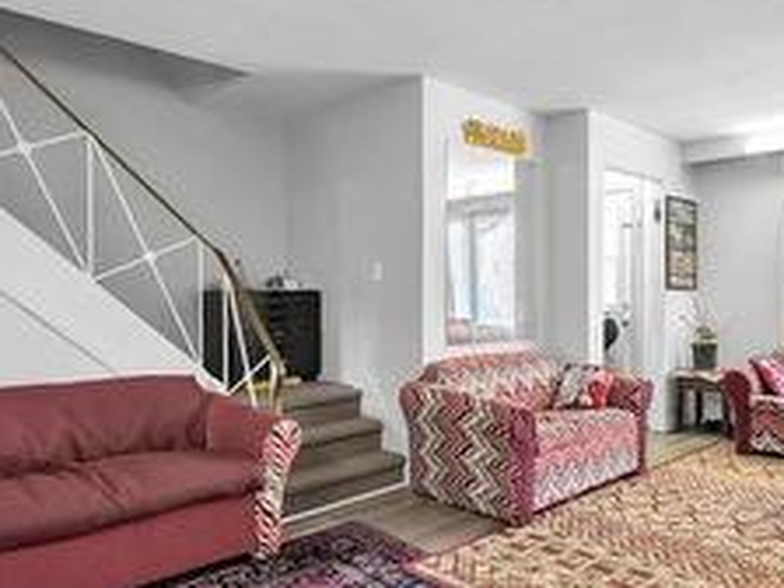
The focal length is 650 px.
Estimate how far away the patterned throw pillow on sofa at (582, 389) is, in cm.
425.0
